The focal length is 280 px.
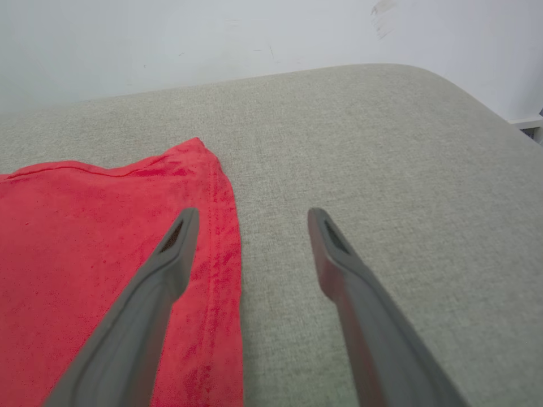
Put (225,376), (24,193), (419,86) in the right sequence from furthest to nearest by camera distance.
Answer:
(419,86) → (24,193) → (225,376)

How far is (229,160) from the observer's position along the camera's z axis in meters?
0.22

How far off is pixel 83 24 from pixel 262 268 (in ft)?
1.69

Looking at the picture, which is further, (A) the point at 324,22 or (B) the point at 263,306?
(A) the point at 324,22

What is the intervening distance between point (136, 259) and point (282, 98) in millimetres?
218

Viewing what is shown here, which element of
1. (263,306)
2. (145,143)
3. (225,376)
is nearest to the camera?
(225,376)

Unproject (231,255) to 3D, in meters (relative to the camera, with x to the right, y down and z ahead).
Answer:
(-0.023, 0.030, 0.158)

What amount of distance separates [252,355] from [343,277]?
0.08 m

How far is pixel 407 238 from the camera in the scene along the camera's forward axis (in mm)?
170

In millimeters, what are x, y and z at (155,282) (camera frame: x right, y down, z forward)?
(-32, 22, 73)

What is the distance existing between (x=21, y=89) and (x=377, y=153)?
615 mm

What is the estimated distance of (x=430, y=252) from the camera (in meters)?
0.16

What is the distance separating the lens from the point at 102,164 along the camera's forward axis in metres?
0.22

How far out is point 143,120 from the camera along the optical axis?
0.27 metres

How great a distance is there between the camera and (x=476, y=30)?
53.5 centimetres

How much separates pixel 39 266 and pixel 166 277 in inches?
5.34

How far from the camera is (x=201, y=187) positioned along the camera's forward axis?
7.38 inches

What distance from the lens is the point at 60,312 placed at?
135mm

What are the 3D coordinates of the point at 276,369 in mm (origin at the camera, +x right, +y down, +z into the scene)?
(2, 75, 126)

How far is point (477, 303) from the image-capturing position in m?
0.15

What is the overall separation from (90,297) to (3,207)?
11.9 cm

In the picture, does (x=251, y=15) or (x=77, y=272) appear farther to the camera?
(x=251, y=15)

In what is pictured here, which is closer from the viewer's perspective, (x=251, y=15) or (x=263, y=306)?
(x=263, y=306)
